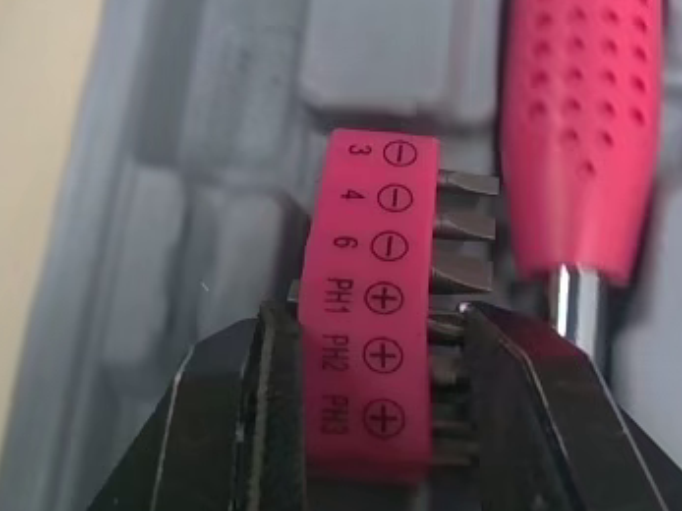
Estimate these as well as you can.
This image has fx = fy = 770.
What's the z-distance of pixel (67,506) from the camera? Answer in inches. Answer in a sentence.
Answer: The range from the camera to pixel (67,506) is 3.8 in.
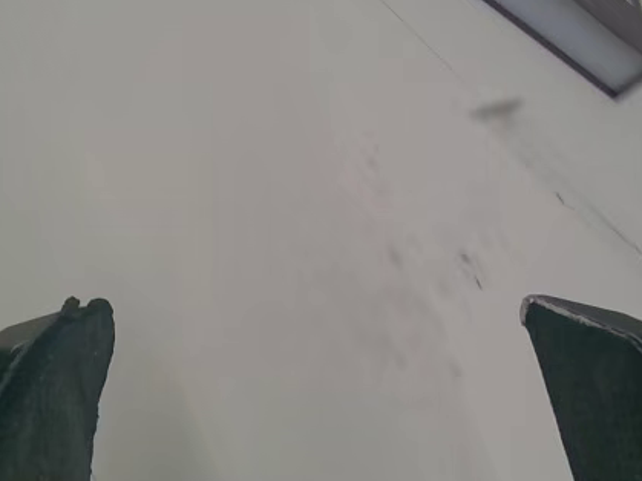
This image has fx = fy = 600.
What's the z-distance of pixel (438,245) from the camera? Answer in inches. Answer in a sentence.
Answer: The range from the camera to pixel (438,245) is 10.1 in.
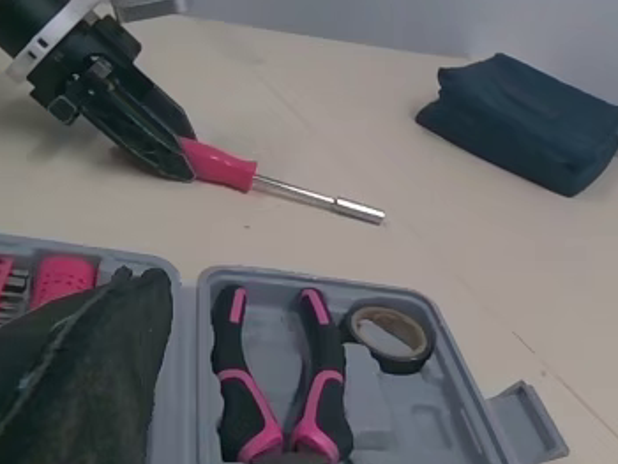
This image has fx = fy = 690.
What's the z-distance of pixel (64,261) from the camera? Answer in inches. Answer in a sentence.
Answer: The range from the camera to pixel (64,261) is 11.8 in.
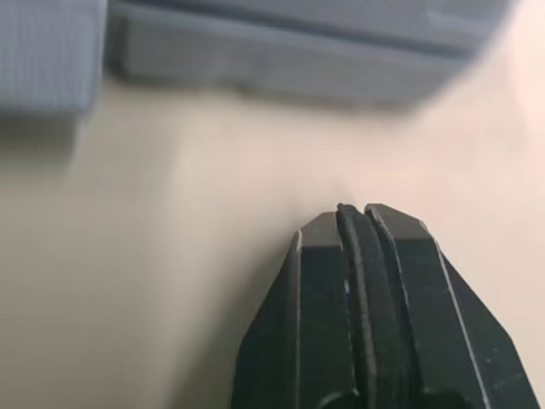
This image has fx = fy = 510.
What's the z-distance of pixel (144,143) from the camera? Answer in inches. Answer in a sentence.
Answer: The range from the camera to pixel (144,143) is 3.8 in.
